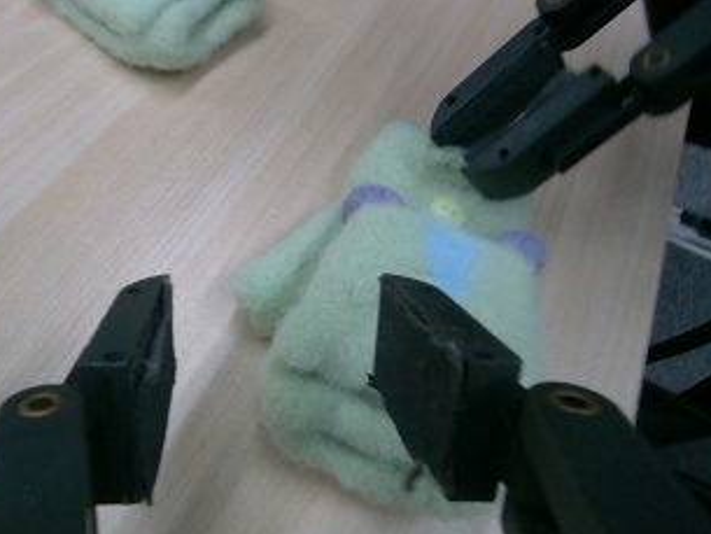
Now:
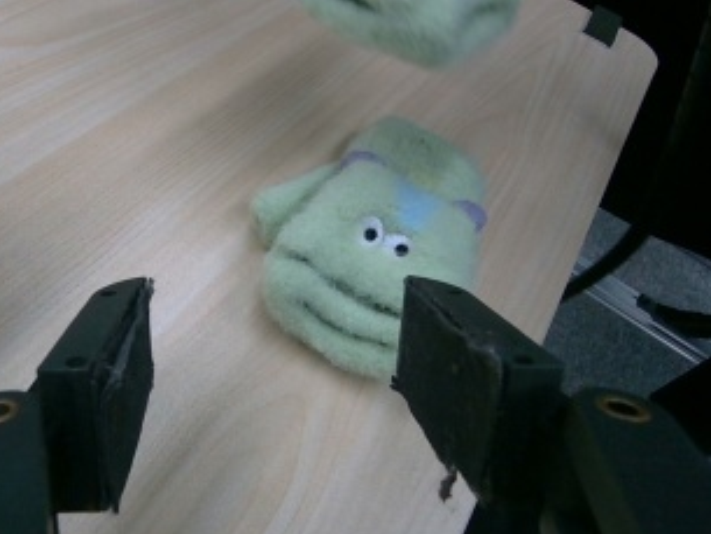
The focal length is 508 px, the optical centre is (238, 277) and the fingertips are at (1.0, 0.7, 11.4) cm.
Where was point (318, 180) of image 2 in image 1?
[317, 239]
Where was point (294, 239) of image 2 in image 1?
[295, 350]
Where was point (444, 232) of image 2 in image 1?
[493, 290]
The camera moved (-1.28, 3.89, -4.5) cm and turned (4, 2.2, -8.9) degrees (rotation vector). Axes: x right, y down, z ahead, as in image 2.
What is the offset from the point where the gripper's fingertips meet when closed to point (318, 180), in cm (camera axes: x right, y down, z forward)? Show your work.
Same point in image 1: (317, 239)
Lens distortion: small
Without the rotation = (317, 239) rotated by (-4, -2.2, 8.9) degrees = (299, 286)
Disparity in y = 286 − 180 = 106 px
Pixels from centre = 286 − 277 = 9 px
Depth = (focal length × move down − pixels from centre × move ahead) / disparity = (508 × 3.89 − 9 × (-4.5)) / 106 = (1976.12 − (-40.5)) / 106 = 2016.62 / 106 = 19.0 cm
Right of the camera = (x − centre x) × depth / focal length = (318 − 238) × 19.0 / 508 = 3.0 cm
Down from the camera = (y − centre y) × depth / focal length = (180 − 277) × 19.0 / 508 = -3.6 cm
From the fingertips = (right, down, depth) − fingertips = (3.0, -3.6, 19.0) − (1.0, 0.7, 11.4) = (2.0, -4.3, 7.6) cm
Between the fingers? no
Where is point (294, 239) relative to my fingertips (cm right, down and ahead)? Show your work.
Same point in image 1: (295, 350)
Lens distortion: small
Without the rotation = (295, 350) rotated by (-4, -2.2, 8.9) degrees = (261, 393)
Disparity in y = 393 − 239 = 154 px
Pixels from centre = 393 − 277 = 116 px
Depth = (focal length × move down − pixels from centre × move ahead) / disparity = (508 × 3.89 − 116 × (-4.5)) / 154 = (1976.12 − (-522)) / 154 = 2498.12 / 154 = 16.2 cm
Right of the camera = (x − centre x) × depth / focal length = (294 − 238) × 16.2 / 508 = 1.8 cm
Down from the camera = (y − centre y) × depth / focal length = (239 − 277) × 16.2 / 508 = -1.2 cm
From the fingertips = (right, down, depth) − fingertips = (1.8, -1.2, 16.2) − (1.0, 0.7, 11.4) = (0.8, -1.9, 4.8) cm
Between the fingers? no
